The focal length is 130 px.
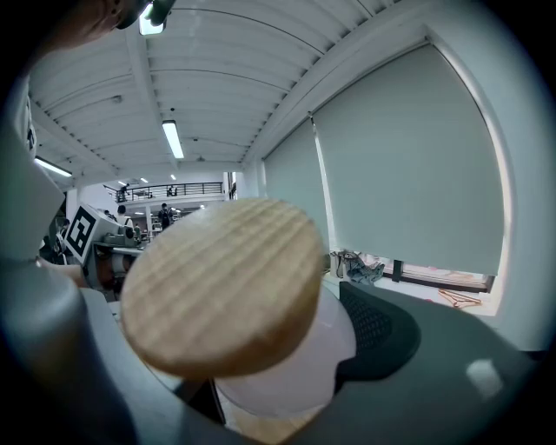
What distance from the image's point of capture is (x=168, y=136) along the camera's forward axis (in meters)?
1.493

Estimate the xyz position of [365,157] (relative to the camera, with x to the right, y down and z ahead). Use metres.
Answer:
(0.883, -0.625, 1.120)

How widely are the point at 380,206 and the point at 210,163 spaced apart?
4177 millimetres

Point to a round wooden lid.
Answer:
[224, 287]

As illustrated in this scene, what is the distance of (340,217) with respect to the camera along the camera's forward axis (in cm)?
151.4

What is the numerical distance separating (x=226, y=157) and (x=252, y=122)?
1.682m

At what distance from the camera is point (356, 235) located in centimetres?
135.0

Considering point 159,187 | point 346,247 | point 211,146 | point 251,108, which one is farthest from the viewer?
point 159,187

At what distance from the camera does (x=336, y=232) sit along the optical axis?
160.0cm

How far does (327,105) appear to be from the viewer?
133.5 cm

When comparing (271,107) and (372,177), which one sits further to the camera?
(271,107)

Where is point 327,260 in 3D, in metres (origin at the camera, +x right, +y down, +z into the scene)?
(0.610, 0.531, 1.558)

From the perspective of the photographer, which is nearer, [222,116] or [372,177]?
[372,177]

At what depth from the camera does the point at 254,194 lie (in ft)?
11.087

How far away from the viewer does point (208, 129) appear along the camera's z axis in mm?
2060

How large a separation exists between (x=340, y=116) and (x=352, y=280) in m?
1.836

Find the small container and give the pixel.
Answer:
(261, 330)

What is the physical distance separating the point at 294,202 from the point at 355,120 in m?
1.559

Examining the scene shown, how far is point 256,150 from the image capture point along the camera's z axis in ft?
9.395
